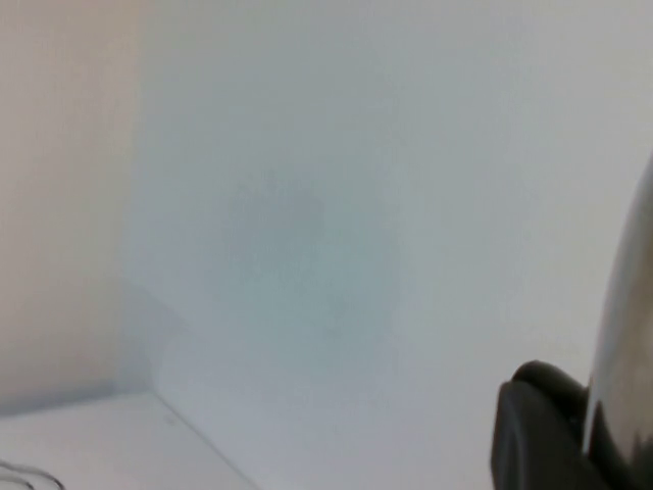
Nearer to camera: the spot at pixel (396, 231), or the spot at pixel (48, 421)?
the spot at pixel (396, 231)
Depth-wise, which is further back, the spot at pixel (297, 49) or the spot at pixel (83, 365)?
the spot at pixel (83, 365)
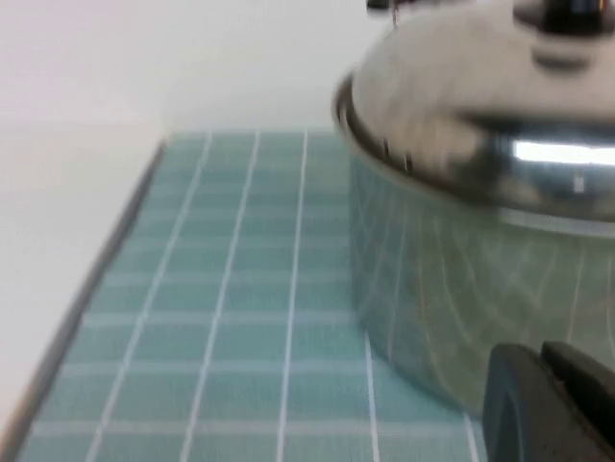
Nearer to camera: the lid seen at (480, 106), or the spot at pixel (215, 330)?
the lid seen at (480, 106)
Depth-wise, which is further back, the spot at pixel (356, 40) or the spot at pixel (523, 86)?
the spot at pixel (356, 40)
